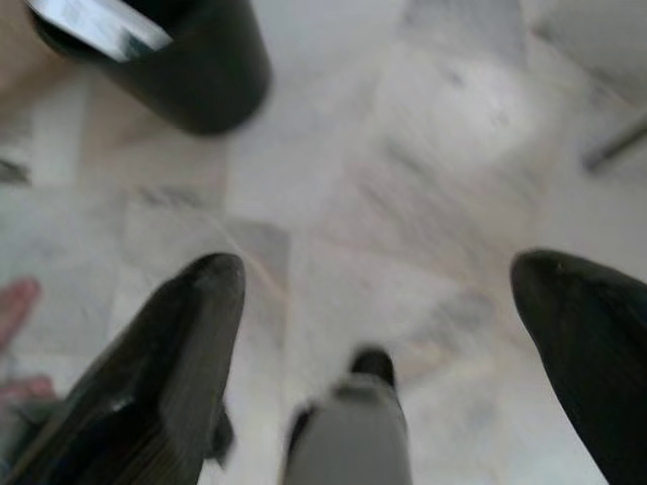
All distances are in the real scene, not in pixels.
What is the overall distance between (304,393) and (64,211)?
0.605 metres

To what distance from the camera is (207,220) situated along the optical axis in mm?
743

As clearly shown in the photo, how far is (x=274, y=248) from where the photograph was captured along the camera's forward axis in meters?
0.695

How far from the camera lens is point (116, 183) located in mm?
817

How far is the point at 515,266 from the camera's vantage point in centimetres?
10.0

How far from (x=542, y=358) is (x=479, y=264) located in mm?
572

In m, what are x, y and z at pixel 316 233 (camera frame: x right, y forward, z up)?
(-0.011, 0.682, 0.003)

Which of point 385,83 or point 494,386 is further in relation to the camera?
point 385,83

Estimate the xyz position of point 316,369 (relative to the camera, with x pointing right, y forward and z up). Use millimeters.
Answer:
(-10, 652, -213)

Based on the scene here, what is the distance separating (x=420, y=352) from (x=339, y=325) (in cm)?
13.1

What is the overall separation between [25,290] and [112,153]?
0.317 meters

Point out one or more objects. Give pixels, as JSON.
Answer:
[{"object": "bin", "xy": [182, 60]}]

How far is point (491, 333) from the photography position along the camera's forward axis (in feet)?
2.001

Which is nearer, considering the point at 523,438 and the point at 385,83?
the point at 523,438

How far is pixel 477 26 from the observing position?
0.685 metres

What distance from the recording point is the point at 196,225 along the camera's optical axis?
2.453 feet

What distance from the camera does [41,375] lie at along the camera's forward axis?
0.749m
